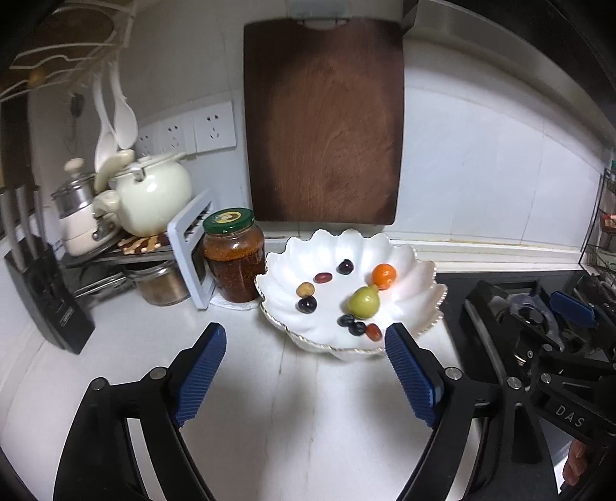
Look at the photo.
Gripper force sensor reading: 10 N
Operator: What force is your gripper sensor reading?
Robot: 10 N
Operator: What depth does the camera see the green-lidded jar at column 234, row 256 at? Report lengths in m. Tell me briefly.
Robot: About 0.339 m.
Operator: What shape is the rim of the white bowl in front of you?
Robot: The rim is rounded with a wavy, scalloped edge like flower petals.
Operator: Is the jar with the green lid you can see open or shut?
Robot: Shut
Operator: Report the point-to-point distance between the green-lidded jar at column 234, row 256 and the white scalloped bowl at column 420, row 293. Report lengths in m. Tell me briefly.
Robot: Around 0.299 m, point to point.
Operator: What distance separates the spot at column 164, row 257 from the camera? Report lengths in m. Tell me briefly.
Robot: The camera is 0.309 m from the spot at column 164, row 257.
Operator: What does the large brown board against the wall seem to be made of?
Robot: Wood
